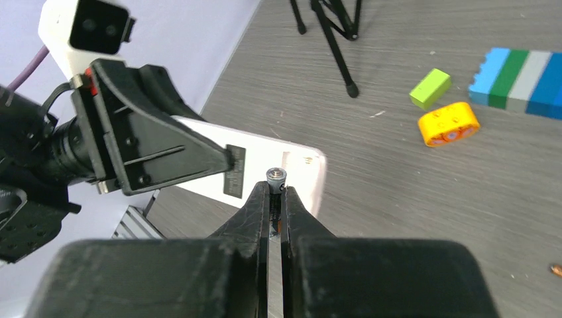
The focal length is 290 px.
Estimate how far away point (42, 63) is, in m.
0.522
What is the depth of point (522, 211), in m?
0.312
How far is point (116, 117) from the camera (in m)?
0.206
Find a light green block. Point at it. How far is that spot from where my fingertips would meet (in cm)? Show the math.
Where the fingertips would meet: pixel (276, 192), depth: about 14.9 cm
Light green block: pixel (434, 85), depth: about 39.0 cm
Ahead = object depth - fingertip depth = 39.0 - 14.9 = 24.1 cm
Right of the fingertips: about 21.1 cm
Down from the fingertips: about -11.9 cm
Straight-line distance = sqrt(ahead^2 + right^2 + down^2) = sqrt(24.1^2 + 21.1^2 + (-11.9)^2) = 34.2 cm
